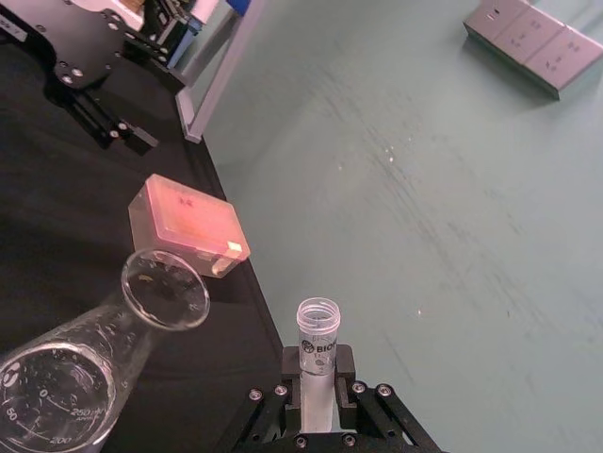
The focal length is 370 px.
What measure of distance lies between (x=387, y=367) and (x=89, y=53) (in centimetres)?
68.9

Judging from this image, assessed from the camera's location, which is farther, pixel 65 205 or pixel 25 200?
pixel 65 205

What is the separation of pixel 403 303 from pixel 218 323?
44.3cm

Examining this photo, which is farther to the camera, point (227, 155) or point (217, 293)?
point (227, 155)

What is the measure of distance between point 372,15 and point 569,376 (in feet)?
2.875

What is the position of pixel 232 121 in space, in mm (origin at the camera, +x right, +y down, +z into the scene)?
(-219, -341, 1193)

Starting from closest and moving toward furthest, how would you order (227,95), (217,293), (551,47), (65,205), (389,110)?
(65,205)
(217,293)
(551,47)
(389,110)
(227,95)

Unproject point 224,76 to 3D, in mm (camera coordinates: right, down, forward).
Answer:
(-117, -233, 574)

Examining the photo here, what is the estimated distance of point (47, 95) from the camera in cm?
25.1

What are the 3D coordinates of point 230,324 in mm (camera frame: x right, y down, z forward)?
(-78, 108, 412)

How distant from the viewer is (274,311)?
92.7 centimetres

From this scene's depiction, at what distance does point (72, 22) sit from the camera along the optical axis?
0.259 m

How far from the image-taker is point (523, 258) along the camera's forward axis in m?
0.619

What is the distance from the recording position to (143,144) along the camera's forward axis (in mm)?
280

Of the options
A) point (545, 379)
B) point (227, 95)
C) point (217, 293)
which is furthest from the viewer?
point (227, 95)

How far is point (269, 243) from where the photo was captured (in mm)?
980

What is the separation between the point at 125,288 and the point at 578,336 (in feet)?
2.116

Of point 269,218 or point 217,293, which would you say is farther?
point 269,218

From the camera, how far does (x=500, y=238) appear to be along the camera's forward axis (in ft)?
2.122

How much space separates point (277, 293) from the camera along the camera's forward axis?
3.059 feet

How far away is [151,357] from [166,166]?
28.4 cm

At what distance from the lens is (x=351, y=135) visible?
0.888 meters

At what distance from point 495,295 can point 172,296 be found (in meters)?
0.603
